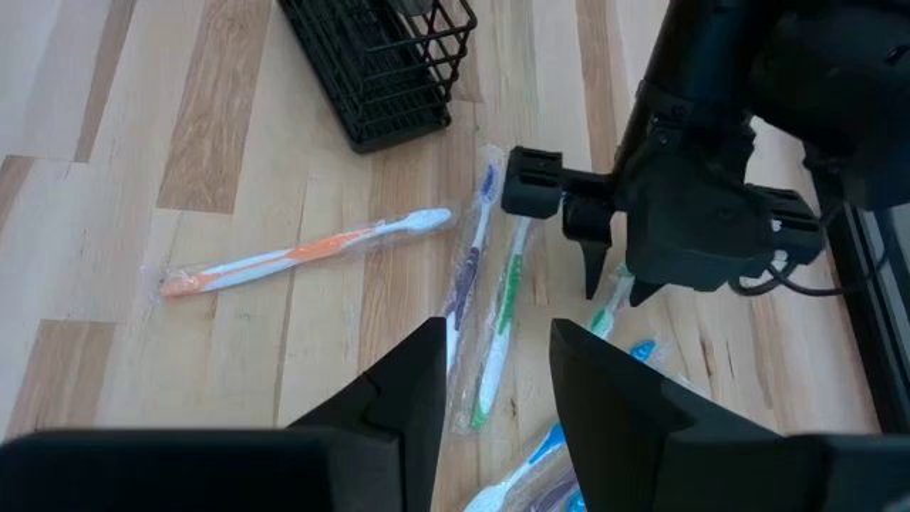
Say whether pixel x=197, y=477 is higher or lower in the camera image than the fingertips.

lower

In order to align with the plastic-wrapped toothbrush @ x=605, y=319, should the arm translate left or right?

right

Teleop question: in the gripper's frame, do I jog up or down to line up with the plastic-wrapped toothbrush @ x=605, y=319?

down

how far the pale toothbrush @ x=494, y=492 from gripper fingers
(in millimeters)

203 millimetres

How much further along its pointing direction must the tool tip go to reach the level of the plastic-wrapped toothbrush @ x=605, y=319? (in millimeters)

194 millimetres

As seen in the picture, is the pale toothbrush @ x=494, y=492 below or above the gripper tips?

below

